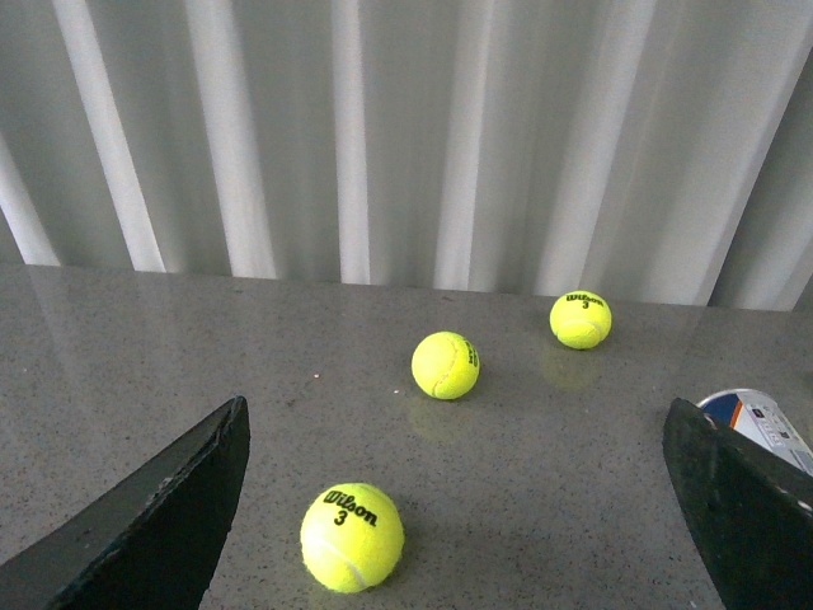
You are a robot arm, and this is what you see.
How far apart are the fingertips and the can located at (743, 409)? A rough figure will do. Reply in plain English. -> The gap between the jaw tips and the can located at (743, 409) is about 419 mm.
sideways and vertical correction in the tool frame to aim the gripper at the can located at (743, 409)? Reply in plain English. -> In the gripper frame, pointing the fingers straight at the can located at (743, 409) calls for a shift of 271 mm right and 208 mm down.
